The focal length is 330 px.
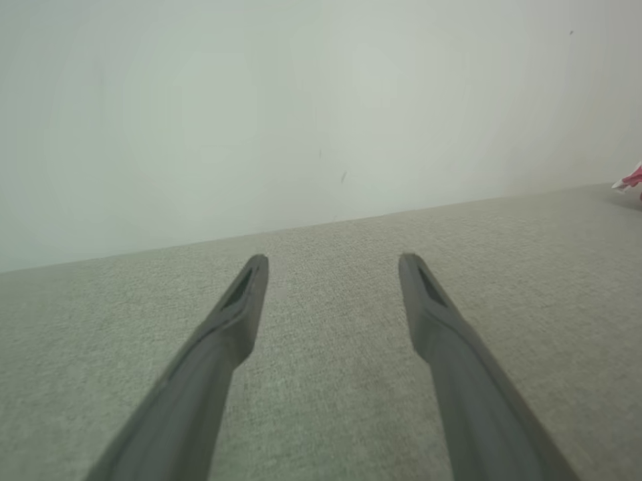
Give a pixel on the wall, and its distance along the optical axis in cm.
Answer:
(169, 100), 37.5 cm

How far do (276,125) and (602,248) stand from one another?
0.42m

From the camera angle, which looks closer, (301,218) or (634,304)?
(634,304)

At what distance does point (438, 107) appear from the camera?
0.49 meters

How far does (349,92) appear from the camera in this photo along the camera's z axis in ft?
1.44

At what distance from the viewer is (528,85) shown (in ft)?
1.74

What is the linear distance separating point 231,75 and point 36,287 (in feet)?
1.06

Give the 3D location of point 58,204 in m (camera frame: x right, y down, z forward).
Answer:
(-0.301, -0.042, 0.374)

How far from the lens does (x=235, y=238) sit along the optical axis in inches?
17.91

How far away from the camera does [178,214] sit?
1.390 feet

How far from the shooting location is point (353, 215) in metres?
0.51

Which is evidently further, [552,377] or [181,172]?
[181,172]

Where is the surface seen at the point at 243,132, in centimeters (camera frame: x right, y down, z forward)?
(-9.7, -13.5, 41.4)

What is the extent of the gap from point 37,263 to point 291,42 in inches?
15.92

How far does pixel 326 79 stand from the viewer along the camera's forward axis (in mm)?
424

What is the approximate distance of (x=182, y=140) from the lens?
0.40 m

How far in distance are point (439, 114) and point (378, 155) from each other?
0.12 metres

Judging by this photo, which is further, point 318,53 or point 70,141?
point 318,53
